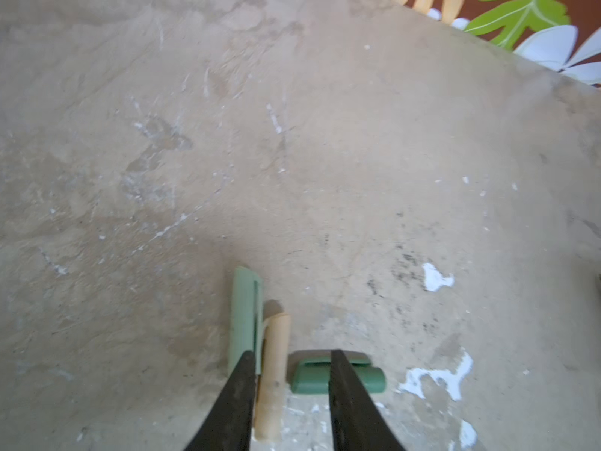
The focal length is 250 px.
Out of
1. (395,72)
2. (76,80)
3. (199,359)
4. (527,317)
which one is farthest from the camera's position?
(395,72)

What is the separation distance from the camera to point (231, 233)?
16.1 centimetres

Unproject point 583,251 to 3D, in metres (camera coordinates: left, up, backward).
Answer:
(-0.307, -0.027, -0.285)

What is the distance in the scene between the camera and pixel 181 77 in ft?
0.60

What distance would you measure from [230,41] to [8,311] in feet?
0.72

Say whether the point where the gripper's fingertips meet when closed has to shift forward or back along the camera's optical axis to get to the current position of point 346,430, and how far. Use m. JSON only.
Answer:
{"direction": "back", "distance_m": 0.022}

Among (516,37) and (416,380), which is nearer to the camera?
(416,380)

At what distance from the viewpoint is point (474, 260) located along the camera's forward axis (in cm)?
22.6

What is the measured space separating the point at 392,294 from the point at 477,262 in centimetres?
9.7

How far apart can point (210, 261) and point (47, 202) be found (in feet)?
0.30

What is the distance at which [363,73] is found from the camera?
25.5cm

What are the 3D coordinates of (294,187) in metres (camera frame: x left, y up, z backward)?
(0.005, 0.026, -0.187)

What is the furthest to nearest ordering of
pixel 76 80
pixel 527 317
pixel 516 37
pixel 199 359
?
pixel 516 37 → pixel 527 317 → pixel 76 80 → pixel 199 359

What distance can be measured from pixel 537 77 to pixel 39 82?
22.89 inches

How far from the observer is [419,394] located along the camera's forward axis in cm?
17.2

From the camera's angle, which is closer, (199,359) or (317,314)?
(199,359)

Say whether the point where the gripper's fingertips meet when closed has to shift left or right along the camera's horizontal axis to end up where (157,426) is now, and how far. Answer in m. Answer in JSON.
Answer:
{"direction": "left", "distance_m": 0.066}

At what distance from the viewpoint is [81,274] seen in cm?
12.9

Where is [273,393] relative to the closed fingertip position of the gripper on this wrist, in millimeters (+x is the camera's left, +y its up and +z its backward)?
(11, -32, -38)

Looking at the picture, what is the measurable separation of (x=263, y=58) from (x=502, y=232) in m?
0.27

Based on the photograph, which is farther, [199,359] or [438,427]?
[438,427]

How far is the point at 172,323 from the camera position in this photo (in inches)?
5.36

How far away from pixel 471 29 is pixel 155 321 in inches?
21.11

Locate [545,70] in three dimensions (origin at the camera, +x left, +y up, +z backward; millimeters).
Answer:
(-382, 228, -405)

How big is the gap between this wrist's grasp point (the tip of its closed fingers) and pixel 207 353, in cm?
6.6

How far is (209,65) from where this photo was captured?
0.20 meters

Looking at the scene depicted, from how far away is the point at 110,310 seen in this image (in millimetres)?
129
